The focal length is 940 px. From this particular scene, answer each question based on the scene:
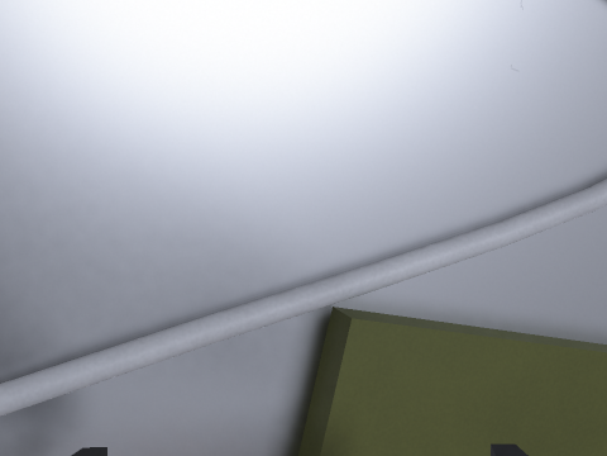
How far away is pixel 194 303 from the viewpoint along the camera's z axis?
0.177m

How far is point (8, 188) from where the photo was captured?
0.161m

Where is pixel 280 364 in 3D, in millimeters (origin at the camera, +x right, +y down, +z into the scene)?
(-5, 27, 187)

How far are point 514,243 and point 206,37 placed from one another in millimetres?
81

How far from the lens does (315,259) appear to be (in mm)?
186

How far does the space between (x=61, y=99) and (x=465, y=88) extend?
0.265 ft

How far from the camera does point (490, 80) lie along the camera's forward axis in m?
0.194

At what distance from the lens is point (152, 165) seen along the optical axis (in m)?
0.170

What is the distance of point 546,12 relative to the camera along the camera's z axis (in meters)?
0.196

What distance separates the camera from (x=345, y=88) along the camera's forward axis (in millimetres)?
182

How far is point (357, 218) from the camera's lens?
188mm

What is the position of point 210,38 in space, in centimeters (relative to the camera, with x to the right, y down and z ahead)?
(-1.7, -3.4, 17.0)

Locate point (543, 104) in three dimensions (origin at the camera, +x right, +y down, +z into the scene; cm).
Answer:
(5.2, -2.6, 20.0)

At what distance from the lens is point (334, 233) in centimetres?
18.6
